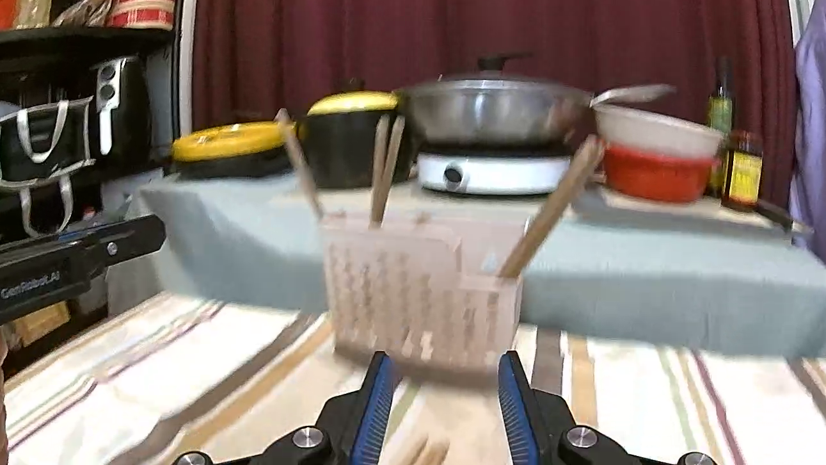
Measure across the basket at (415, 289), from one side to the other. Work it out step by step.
Actual size ~ 15.0 cm
Edges: (414, 374), (424, 213)
Size in the image = sqrt((424 - 414)**2 + (374 - 213)**2) = 161 px
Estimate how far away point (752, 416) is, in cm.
26.3
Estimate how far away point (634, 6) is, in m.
0.719
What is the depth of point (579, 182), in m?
0.235
